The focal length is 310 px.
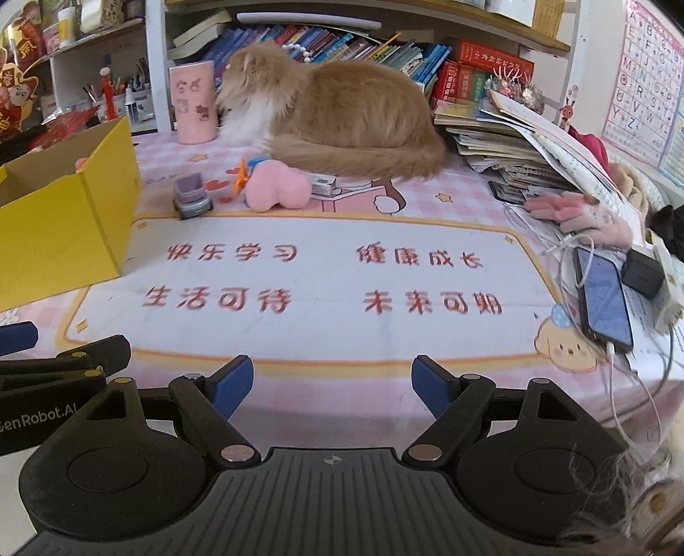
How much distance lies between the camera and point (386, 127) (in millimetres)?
429

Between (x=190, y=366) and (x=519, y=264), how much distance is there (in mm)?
354

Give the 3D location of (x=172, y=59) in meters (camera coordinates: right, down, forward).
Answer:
(-0.356, -0.508, 0.524)

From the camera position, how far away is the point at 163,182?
16.56 inches

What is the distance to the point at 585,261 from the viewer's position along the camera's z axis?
0.317m

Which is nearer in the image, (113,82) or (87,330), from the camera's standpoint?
(87,330)

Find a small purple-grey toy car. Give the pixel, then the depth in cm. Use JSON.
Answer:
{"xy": [192, 197], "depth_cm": 32.9}

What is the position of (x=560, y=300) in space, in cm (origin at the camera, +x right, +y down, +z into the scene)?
(25.7, 1.8, 28.9)

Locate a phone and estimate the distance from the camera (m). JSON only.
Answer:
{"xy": [603, 300], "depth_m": 0.269}

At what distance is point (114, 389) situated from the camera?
0.070 metres

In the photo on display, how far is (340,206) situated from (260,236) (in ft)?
0.362

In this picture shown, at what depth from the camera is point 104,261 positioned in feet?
0.829

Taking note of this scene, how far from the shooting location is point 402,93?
1.395 ft

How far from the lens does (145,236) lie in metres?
0.323

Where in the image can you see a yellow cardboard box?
(54, 238)

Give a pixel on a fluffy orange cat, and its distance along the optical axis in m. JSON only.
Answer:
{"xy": [338, 110], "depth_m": 0.439}

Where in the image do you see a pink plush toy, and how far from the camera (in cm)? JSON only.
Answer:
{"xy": [278, 188], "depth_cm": 34.6}

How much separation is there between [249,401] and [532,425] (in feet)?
0.595

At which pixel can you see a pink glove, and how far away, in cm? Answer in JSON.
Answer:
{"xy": [576, 213], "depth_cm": 35.1}

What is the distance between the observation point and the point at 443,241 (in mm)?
347

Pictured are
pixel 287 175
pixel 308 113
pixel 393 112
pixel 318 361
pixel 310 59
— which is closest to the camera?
pixel 318 361

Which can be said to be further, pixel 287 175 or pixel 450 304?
pixel 287 175

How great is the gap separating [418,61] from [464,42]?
13.7cm
